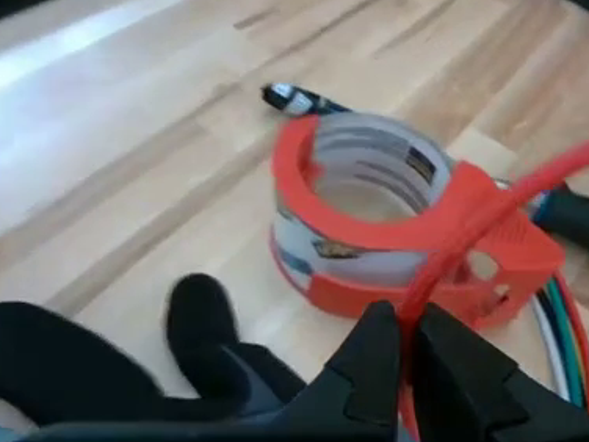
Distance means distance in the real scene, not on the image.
How far is the spot at pixel (242, 77) away from the spot at pixel (7, 254)?
roughly 0.173 meters

what depth is the spot at pixel (317, 32) at
roughly 0.377 meters

Let me know the depth of the spot at pixel (7, 254).
roughly 0.248 meters

Distance of the spot at pixel (94, 207) from the lens?
roughly 0.268 meters

the depth at the spot at pixel (126, 314)?
roughly 0.236 meters

